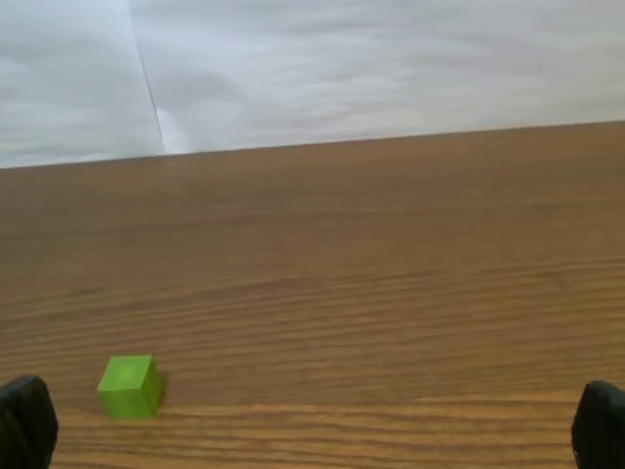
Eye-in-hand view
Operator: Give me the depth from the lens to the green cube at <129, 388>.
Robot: approximately 30.3 cm
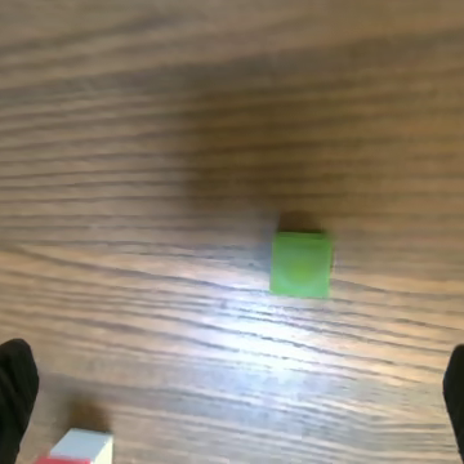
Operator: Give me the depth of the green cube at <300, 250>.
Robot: approximately 19.7 cm
